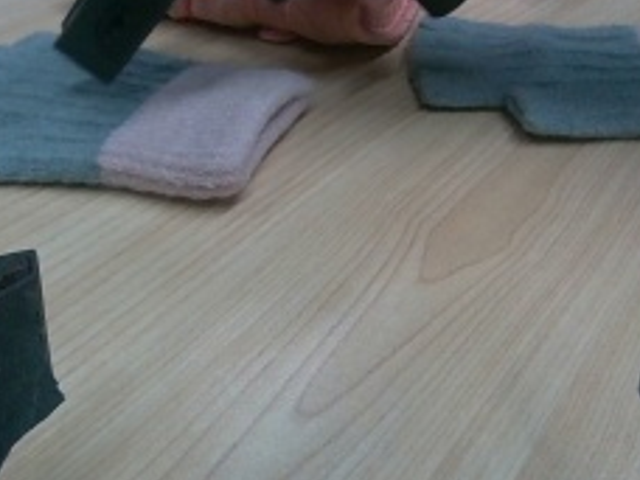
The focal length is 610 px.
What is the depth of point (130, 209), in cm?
20.7
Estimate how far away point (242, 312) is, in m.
0.17
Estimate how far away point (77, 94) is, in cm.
24.8
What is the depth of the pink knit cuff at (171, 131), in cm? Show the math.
Physical span: about 6.4 cm
Edges: (110, 131), (284, 131)
Apparent span = 284 - 110 = 174 px
Distance from the camera = focal length * physical span / apparent span = 610 * 6.4 / 174 = 22.4 cm
